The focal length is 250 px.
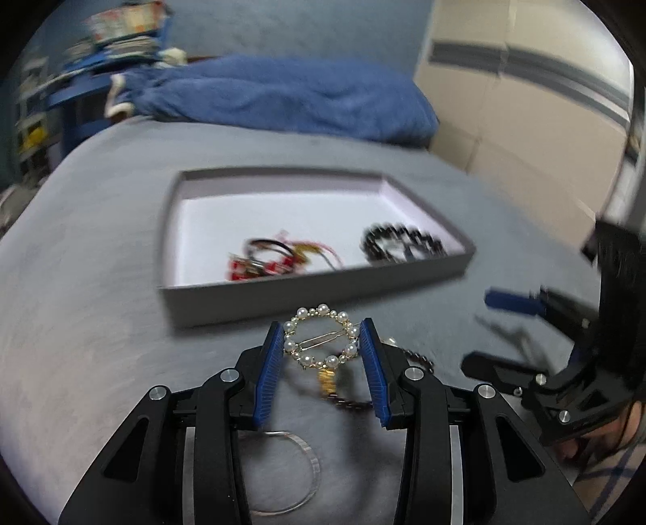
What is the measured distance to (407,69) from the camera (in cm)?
144.3

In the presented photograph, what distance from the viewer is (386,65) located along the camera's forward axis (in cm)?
139.4

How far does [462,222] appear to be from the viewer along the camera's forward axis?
0.393 metres

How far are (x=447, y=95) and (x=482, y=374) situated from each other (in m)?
1.942

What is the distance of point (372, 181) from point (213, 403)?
0.355m

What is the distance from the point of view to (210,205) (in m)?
0.255

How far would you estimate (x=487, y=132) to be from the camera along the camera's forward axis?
1108mm

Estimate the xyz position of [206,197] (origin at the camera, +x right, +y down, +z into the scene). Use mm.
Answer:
(-139, -83, 265)

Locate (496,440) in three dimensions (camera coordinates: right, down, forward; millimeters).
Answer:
(48, 48, 44)

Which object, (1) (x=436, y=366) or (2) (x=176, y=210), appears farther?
(2) (x=176, y=210)

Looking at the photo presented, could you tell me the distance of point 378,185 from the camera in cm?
36.3

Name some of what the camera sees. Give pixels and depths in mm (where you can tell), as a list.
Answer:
- round pearl hair clip [321,341]: 151 mm
- grey tray [323,283]: 159 mm
- black bead bracelet [404,242]
- thin clear bangle [291,473]

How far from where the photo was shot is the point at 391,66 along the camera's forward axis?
1406 millimetres

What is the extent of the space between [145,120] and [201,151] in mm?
469

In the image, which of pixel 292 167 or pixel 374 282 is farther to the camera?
pixel 292 167

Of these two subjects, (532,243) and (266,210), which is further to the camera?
(532,243)

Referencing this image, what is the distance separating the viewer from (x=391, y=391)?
0.237 feet

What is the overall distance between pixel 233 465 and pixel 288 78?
3.893 feet
